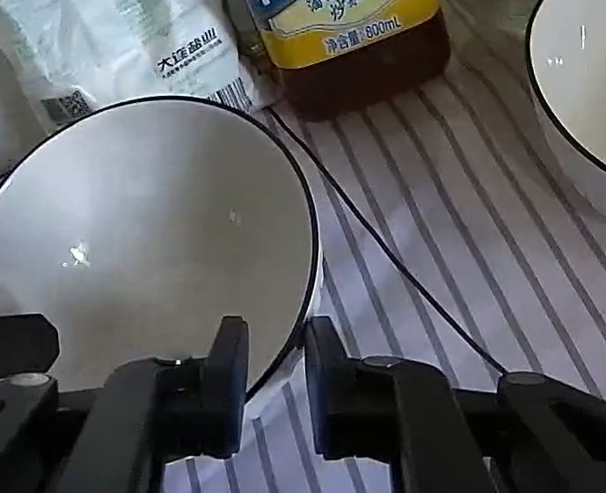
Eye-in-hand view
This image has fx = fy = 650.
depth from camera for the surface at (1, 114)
11.9 inches
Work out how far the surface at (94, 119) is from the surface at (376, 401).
5.7 inches
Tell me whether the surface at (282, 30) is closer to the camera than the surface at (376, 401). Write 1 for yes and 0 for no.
0
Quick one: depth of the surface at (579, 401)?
3.3 inches
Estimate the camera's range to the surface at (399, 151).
10.0 inches
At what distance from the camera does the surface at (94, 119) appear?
7.9 inches
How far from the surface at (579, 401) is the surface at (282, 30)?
7.4 inches
